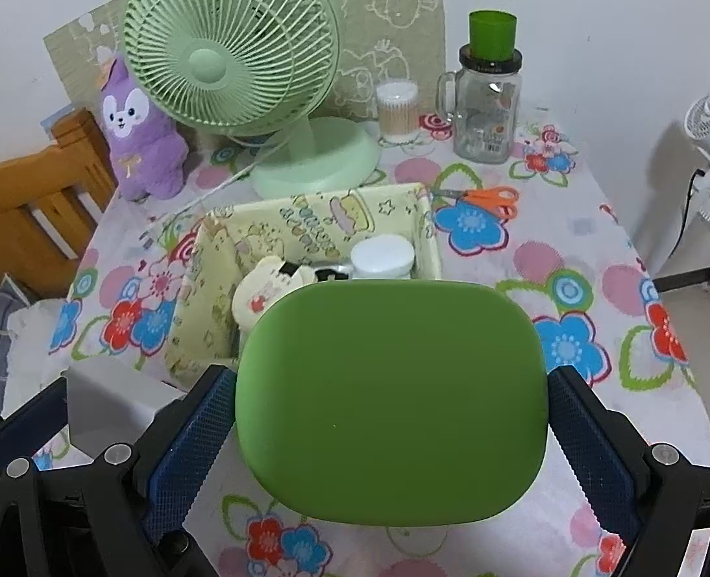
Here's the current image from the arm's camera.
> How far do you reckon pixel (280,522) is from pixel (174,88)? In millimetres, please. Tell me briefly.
From pixel (280,522) to pixel (174,88) it is 380mm.
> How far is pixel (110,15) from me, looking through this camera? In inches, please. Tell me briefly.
Pixel (110,15) is at a depth of 15.2in.
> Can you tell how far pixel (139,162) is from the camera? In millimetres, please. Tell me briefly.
Pixel (139,162) appears at a camera distance of 477mm.
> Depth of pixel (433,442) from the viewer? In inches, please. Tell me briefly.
In this image, the depth of pixel (433,442) is roughly 4.0in.
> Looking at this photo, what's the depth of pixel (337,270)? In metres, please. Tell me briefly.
The range from the camera to pixel (337,270) is 0.386m.
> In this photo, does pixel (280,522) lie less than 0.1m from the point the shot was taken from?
no
